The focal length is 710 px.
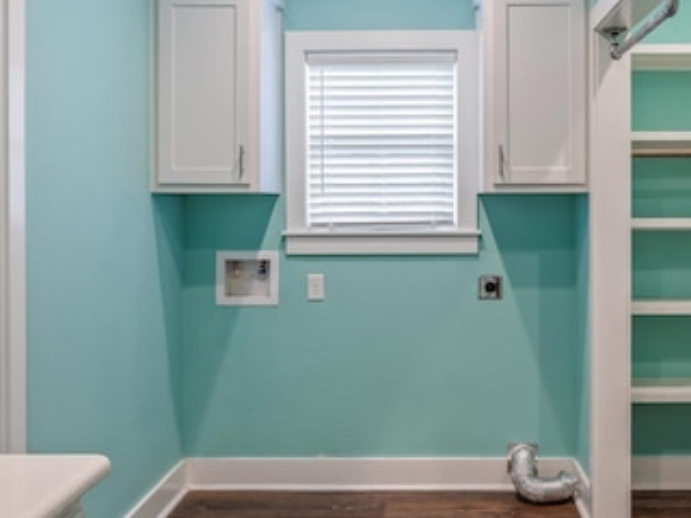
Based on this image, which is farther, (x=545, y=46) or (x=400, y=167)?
(x=400, y=167)

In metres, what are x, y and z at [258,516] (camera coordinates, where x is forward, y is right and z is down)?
(3.30, -0.37, 1.13)

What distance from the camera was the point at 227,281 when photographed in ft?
11.8

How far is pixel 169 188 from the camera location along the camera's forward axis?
10.5 feet

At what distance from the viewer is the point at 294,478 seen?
3594 mm

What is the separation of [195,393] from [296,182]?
1147 millimetres

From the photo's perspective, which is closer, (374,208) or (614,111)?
(614,111)

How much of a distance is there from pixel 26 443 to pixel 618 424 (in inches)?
84.2

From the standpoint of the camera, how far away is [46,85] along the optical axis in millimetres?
2369

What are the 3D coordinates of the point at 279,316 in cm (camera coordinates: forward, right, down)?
(357, -31, 27)

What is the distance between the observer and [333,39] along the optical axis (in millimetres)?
3415

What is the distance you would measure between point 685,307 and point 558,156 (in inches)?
34.7

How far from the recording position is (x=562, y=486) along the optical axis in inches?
126

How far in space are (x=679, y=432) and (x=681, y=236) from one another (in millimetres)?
956

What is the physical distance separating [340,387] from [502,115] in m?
1.54

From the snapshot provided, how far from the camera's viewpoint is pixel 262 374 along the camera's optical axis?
3.60 m

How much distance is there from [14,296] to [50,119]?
59 centimetres

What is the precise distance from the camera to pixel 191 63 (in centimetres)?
316

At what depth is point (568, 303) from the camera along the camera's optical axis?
3.37 meters

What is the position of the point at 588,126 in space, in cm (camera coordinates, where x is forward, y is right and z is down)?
(292, 105, -57)

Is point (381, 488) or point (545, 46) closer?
point (545, 46)
